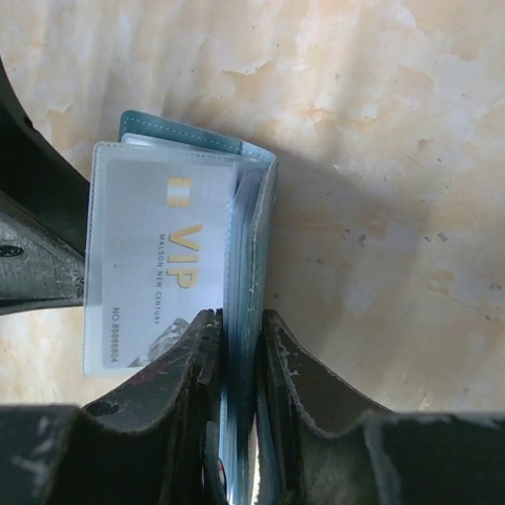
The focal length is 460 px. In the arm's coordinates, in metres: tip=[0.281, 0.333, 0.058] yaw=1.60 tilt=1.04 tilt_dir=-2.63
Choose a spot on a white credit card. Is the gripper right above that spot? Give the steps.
White credit card: at (164, 188)
Going straight down, the gripper lands at: (307, 307)
Error right in the picture ~ -0.031 m
Error up in the picture ~ 0.044 m
Picture right, in the arm's axes = (cos(yaw), sin(yaw)) = (cos(1.60), sin(1.60)) = (-0.029, 1.000)
Picture up, in the arm's axes = (-sin(yaw), cos(yaw)) = (-1.000, -0.029)
Move = error right * picture right + error up * picture up = -0.031 * (-0.029, 1.000) + 0.044 * (-1.000, -0.029) = (-0.043, -0.032) m
Goal = tip + move = (0.281, 0.333) + (-0.043, -0.032) = (0.238, 0.301) m
Distance to move = sqrt((-0.043)**2 + (-0.032)**2) = 0.054 m
Lined up (within 0.02 m)? 0.054 >= 0.02, so no
